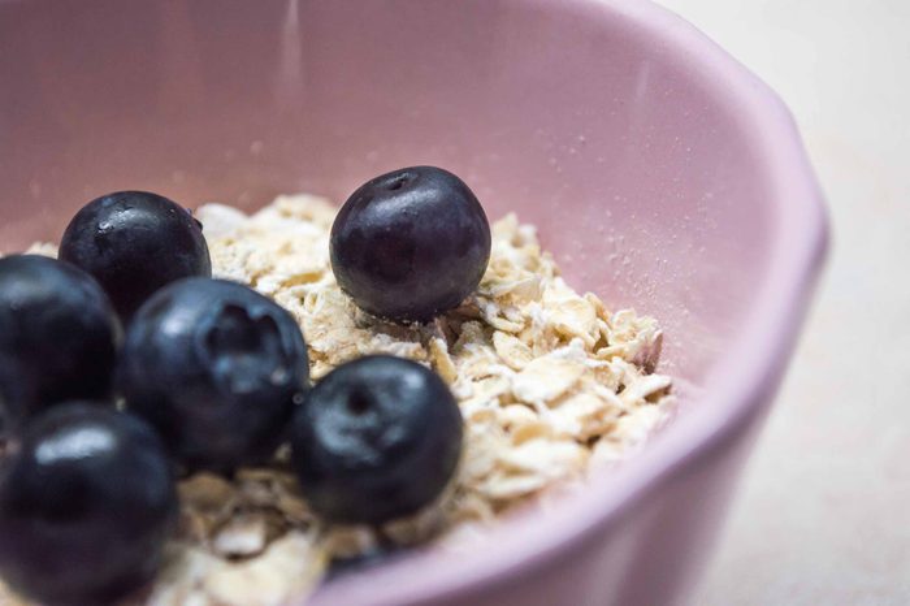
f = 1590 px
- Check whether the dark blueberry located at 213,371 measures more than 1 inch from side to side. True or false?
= False
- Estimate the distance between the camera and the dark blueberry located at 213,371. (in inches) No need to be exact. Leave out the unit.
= 5
